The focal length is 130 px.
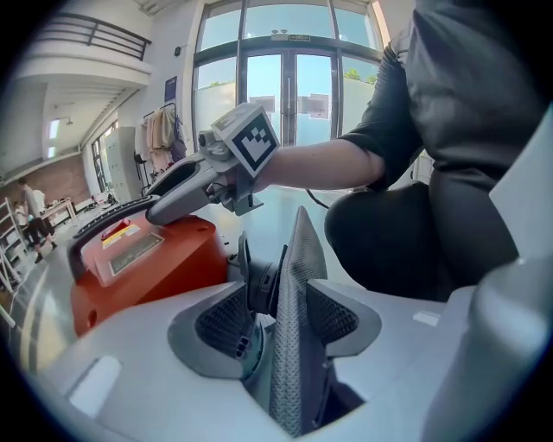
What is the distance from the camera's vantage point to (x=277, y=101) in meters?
1.638

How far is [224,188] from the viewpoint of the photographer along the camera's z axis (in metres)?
0.161

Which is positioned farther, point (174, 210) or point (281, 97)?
point (281, 97)

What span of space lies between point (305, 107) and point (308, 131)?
1.304ft

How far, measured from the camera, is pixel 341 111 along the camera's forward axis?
62.25 inches

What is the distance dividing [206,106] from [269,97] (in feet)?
3.730

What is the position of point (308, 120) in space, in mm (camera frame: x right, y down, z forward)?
(491, -1530, 1737)

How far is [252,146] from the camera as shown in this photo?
0.142m

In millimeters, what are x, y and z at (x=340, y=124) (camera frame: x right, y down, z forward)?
(1013, -1474, 1680)

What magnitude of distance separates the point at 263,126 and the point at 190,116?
9.061ft

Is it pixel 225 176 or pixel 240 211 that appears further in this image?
pixel 240 211

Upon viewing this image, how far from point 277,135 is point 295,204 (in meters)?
1.308

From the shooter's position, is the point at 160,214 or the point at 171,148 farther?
the point at 171,148

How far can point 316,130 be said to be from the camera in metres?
1.798

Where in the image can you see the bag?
[294,337]

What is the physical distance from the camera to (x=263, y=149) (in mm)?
154

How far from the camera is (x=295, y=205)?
1351 millimetres

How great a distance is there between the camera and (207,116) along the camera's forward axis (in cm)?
179.9

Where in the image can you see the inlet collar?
(257, 290)
